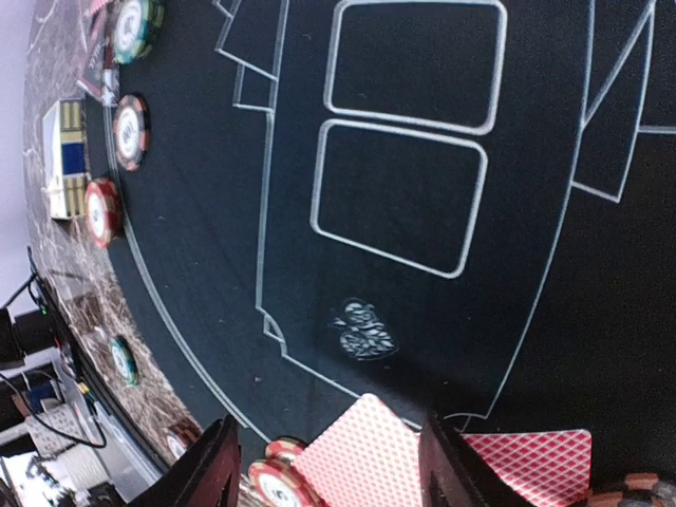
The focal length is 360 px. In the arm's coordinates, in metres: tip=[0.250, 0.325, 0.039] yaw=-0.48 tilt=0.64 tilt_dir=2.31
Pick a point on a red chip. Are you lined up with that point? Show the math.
Red chip: at (277, 488)
Going straight down, the gripper lands at: (366, 402)
Gap right in the image ≈ -0.040 m
Gap up in the image ≈ -0.065 m
Image right, in the arm's axes = (cos(yaw), sin(yaw)) = (cos(-0.48), sin(-0.48)) = (0.887, -0.462)
Image up, in the arm's axes = (-sin(yaw), cos(yaw)) = (0.462, 0.887)
Move = gap right × image right + gap up × image up = -0.040 × (0.887, -0.462) + (-0.065) × (0.462, 0.887) = (-0.066, -0.039) m
Target = tip + move = (0.250, 0.325) + (-0.066, -0.039) = (0.184, 0.286) m
Length of the move = √((-0.066)² + (-0.039)²) = 0.077 m
Lined up (within 0.02 m)? 0.077 ≥ 0.02, so no
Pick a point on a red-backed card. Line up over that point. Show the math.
Red-backed card: at (364, 454)
Going straight down, the gripper lands at: (366, 402)
Gap right in the image ≈ 0.001 m
Gap up in the image ≈ -0.023 m
Image right, in the arm's axes = (cos(yaw), sin(yaw)) = (cos(-0.48), sin(-0.48)) = (0.887, -0.462)
Image up, in the arm's axes = (-sin(yaw), cos(yaw)) = (0.462, 0.887)
Move = gap right × image right + gap up × image up = 0.001 × (0.887, -0.462) + (-0.023) × (0.462, 0.887) = (-0.010, -0.021) m
Target = tip + move = (0.250, 0.325) + (-0.010, -0.021) = (0.240, 0.304) m
Length of the move = √((-0.010)² + (-0.021)²) = 0.023 m
Lined up before the move (within 0.02 m)? 0.023 ≥ 0.02, so no
